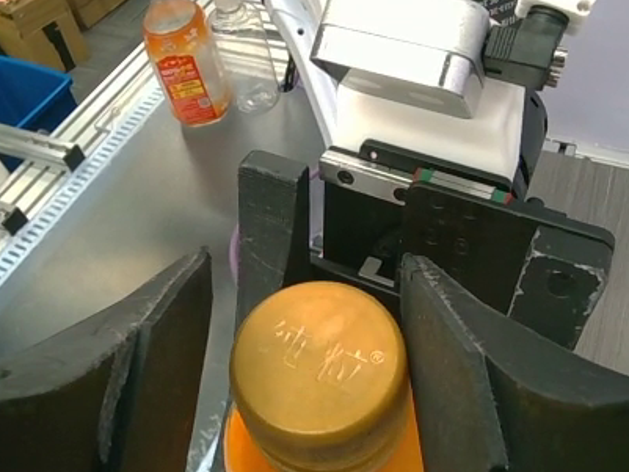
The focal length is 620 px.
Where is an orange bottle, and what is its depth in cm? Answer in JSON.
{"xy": [178, 36], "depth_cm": 73.4}
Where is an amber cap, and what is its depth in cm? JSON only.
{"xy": [317, 369], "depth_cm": 12.4}
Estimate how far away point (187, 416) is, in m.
0.12
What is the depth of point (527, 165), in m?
0.26
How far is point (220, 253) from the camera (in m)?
0.70
